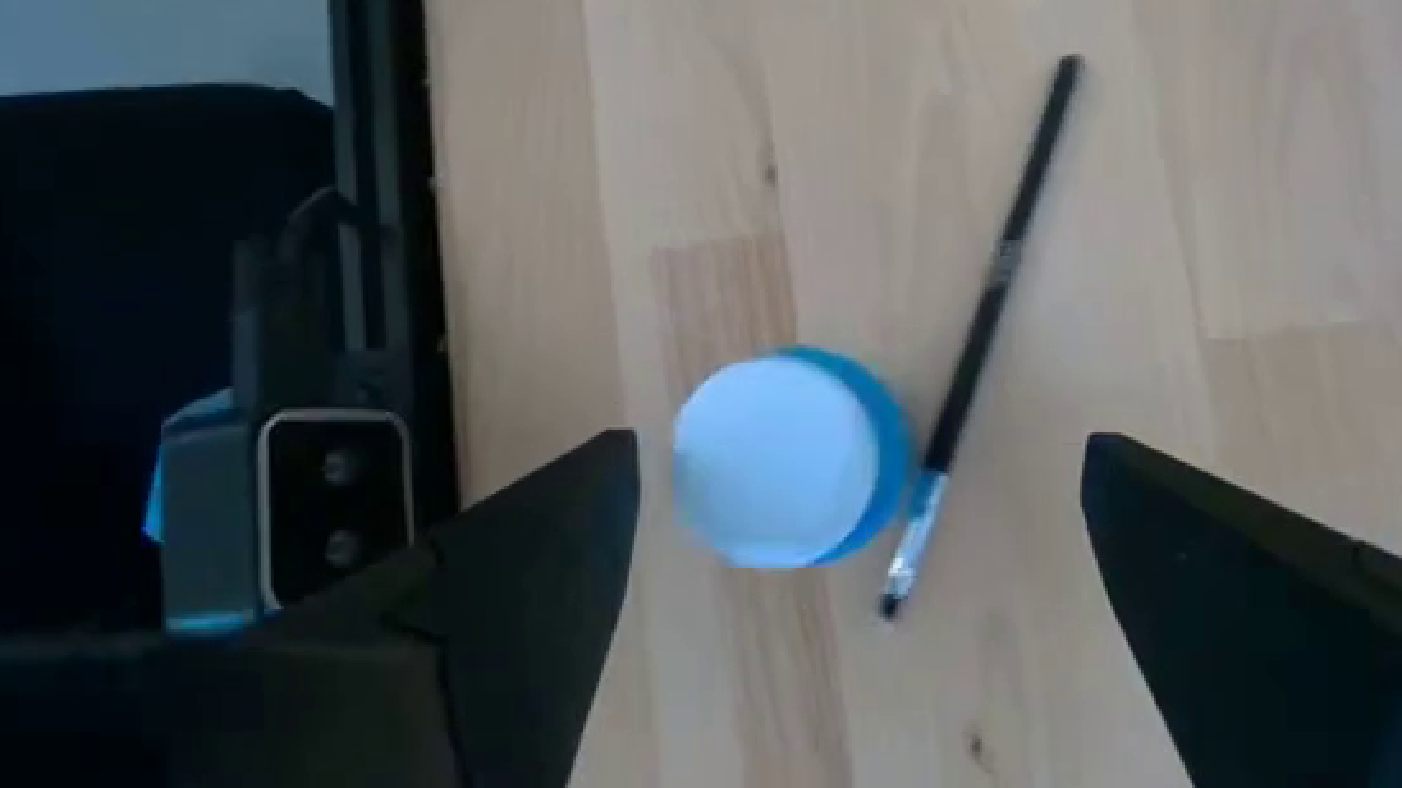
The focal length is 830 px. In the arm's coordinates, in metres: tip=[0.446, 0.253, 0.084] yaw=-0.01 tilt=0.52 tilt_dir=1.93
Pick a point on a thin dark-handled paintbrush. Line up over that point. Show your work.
Thin dark-handled paintbrush: at (983, 333)
Where the gripper would land: (871, 468)
Gap right in the image ≈ 0.017 m
Gap up in the image ≈ 0.028 m
Image right, in the arm's axes = (cos(yaw), sin(yaw)) = (cos(-0.01), sin(-0.01)) = (1.000, -0.010)
Image up, in the arm's axes = (-sin(yaw), cos(yaw)) = (0.010, 1.000)
Move = gap right × image right + gap up × image up = 0.017 × (1.000, -0.010) + 0.028 × (0.010, 1.000) = (0.017, 0.028) m
Goal = tip + move = (0.446, 0.253) + (0.017, 0.028) = (0.463, 0.281) m
Distance to move = √(0.017² + 0.028²) = 0.033 m
Lined up to begin with (within 0.02 m)? 0.033 ≥ 0.02, so no
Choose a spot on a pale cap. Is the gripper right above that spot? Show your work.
Pale cap: at (794, 459)
Where the gripper would land: (871, 468)
Gap right in the image ≈ -0.009 m
Gap up in the image ≈ 0.001 m
Image right, in the arm's axes = (cos(yaw), sin(yaw)) = (cos(-0.01), sin(-0.01)) = (1.000, -0.010)
Image up, in the arm's axes = (-sin(yaw), cos(yaw)) = (0.010, 1.000)
Move = gap right × image right + gap up × image up = -0.009 × (1.000, -0.010) + 0.001 × (0.010, 1.000) = (-0.009, 0.001) m
Goal = tip + move = (0.446, 0.253) + (-0.009, 0.001) = (0.437, 0.254) m
Distance to move = √((-0.009)² + 0.001²) = 0.009 m
Lined up (within 0.02 m)? 0.009 < 0.02, so yes
